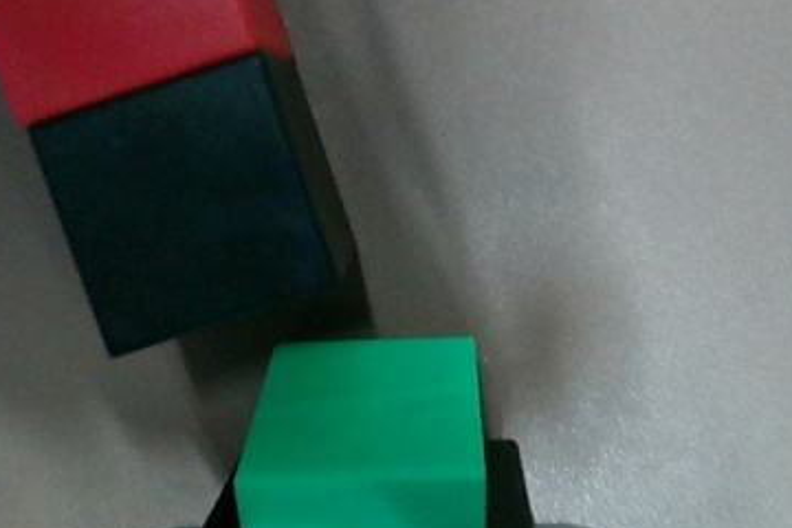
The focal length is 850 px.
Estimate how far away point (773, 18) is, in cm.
15.4
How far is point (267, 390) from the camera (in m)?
0.140
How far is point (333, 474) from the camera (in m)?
0.122
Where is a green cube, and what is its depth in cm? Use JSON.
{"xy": [359, 478], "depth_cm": 12.2}
